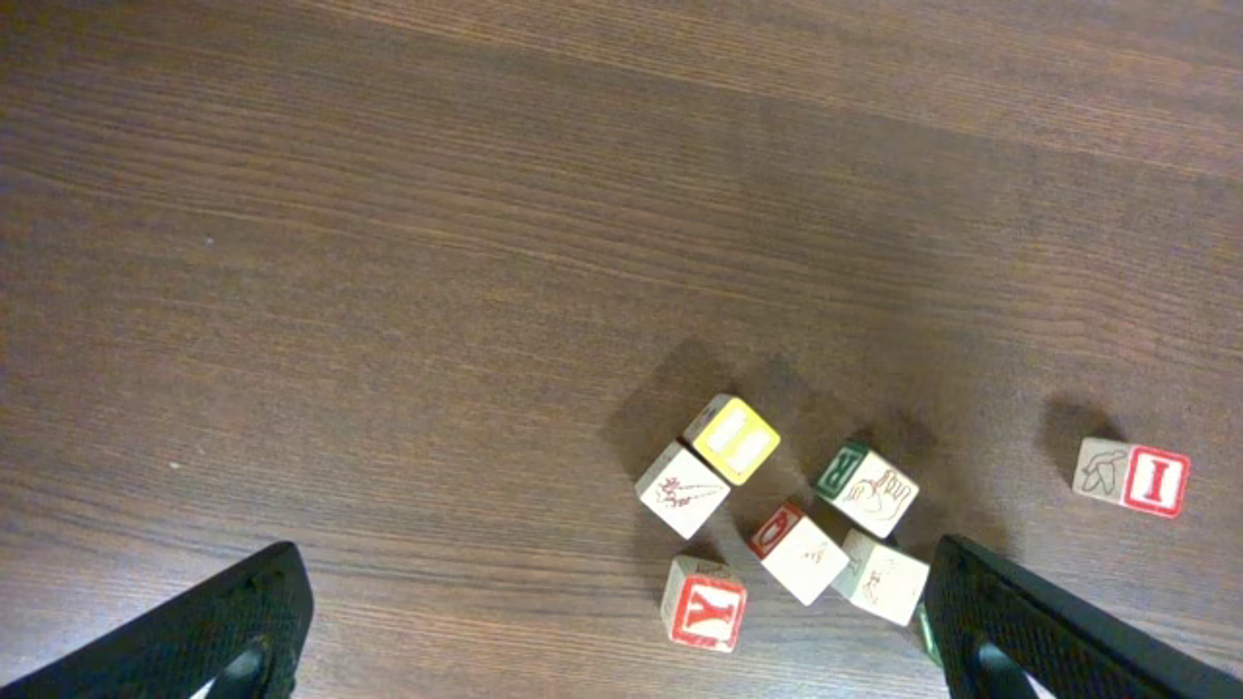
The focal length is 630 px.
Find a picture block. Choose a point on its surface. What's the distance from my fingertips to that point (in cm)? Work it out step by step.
Where the fingertips would meet: at (617, 574), depth: about 9.5 cm
Picture block: at (731, 437), depth: about 28.5 cm
Ahead = object depth - fingertip depth = 28.5 - 9.5 = 19.0 cm
Right of the fingertips: about 4.9 cm
Down from the fingertips: about 0.5 cm
Total distance = sqrt(ahead^2 + right^2 + down^2) = sqrt(19.0^2 + 4.9^2 + 0.5^2) = 19.6 cm
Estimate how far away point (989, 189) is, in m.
0.33
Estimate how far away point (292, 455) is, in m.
0.30
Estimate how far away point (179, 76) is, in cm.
30.0
